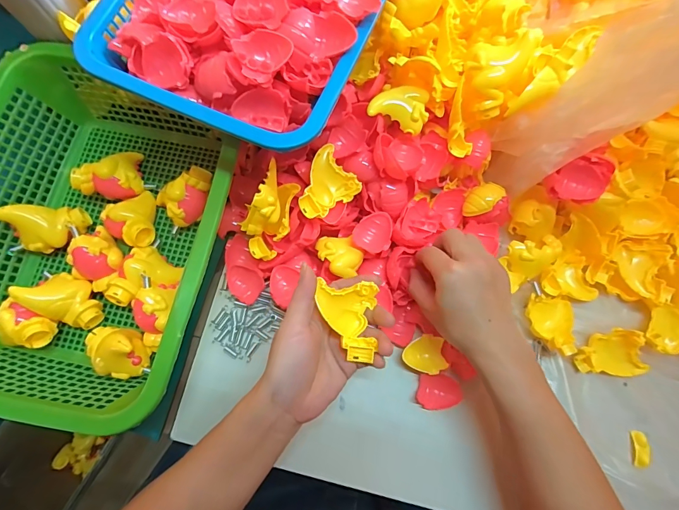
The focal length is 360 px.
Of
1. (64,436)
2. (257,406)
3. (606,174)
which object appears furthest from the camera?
(64,436)

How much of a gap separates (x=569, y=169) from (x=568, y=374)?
0.21m

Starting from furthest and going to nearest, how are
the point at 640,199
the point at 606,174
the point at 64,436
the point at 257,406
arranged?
1. the point at 64,436
2. the point at 640,199
3. the point at 606,174
4. the point at 257,406

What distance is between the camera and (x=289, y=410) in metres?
0.28

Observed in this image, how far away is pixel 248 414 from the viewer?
0.28 m

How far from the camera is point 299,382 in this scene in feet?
0.92

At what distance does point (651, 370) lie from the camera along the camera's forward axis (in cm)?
38.8

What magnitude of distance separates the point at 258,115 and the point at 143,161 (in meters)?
0.21

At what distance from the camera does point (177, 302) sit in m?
0.32

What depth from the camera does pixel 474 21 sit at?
0.37 meters

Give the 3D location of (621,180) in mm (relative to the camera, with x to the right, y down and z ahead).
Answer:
(277, -74, 355)

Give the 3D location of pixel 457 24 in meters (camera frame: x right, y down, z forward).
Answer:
(0.118, -0.231, 0.363)

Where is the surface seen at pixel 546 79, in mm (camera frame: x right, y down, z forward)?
(183, -155, 319)

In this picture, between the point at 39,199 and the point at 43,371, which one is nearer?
the point at 43,371

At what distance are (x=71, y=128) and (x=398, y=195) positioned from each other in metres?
0.40

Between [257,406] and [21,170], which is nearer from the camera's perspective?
[257,406]

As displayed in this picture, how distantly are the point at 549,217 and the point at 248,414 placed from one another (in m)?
0.36

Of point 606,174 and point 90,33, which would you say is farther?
point 606,174

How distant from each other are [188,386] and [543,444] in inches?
13.32

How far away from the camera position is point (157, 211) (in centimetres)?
42.5

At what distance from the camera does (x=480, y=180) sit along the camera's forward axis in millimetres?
409

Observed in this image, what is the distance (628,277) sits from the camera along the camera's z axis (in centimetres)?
39.7
